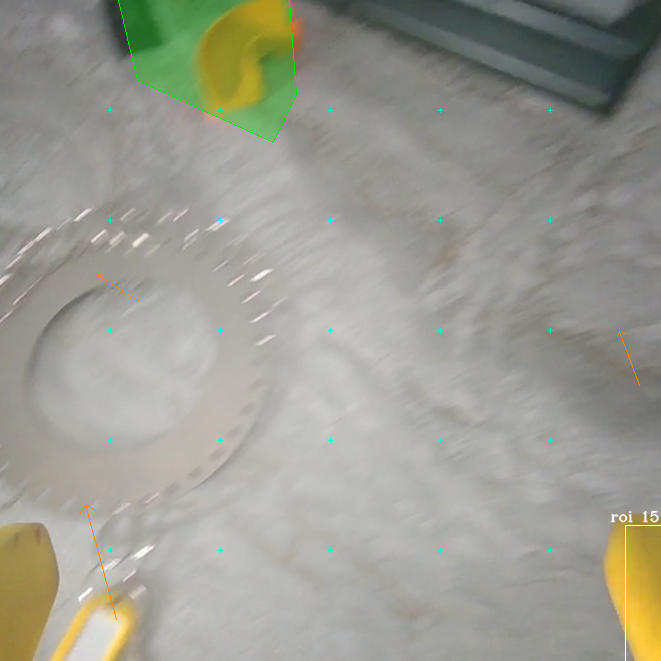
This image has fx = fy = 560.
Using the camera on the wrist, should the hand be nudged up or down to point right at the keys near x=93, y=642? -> down
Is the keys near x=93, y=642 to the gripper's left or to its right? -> left
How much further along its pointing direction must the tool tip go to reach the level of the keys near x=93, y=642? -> approx. 0.070m
